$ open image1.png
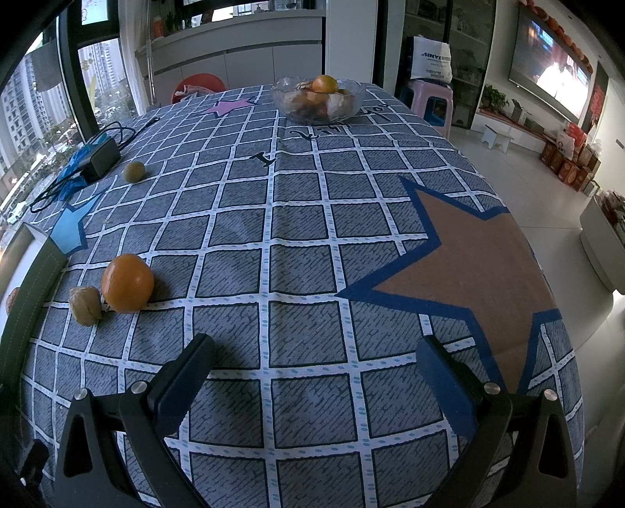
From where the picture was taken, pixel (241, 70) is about 1011 mm away.
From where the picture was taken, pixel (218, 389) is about 97 mm away.
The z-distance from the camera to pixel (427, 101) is 1148 mm.
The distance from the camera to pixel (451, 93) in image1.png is 1071 mm.
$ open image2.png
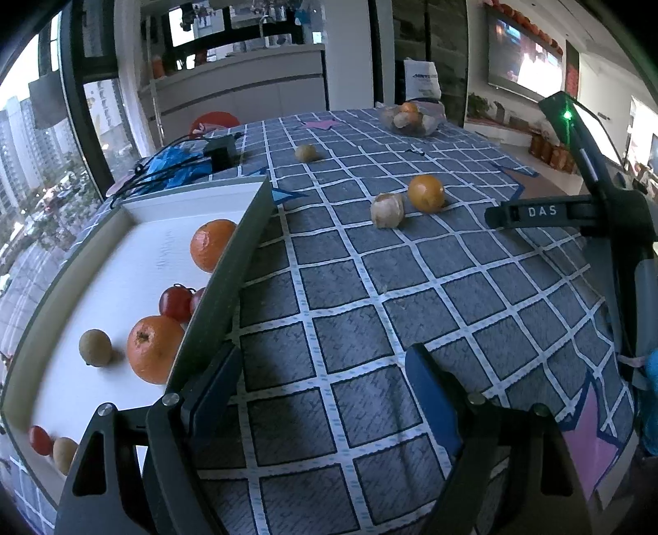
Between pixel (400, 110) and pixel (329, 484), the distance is 530 mm.
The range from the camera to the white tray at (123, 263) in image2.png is 194 mm.
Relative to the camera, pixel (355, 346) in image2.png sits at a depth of 129 mm.
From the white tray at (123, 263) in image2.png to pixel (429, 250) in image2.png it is 278 mm.
